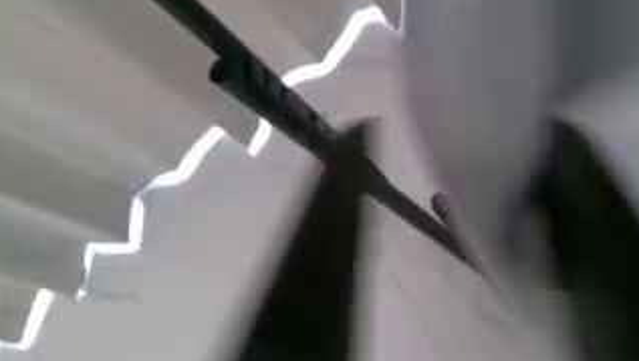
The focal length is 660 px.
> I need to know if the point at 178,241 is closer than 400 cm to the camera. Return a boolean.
True
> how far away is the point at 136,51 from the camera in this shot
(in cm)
Looks like 120.6 cm.
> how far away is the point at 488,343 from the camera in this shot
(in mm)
1078 mm or so.
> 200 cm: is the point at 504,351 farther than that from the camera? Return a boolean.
False
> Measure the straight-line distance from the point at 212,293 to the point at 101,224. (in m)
Looks like 0.302 m.
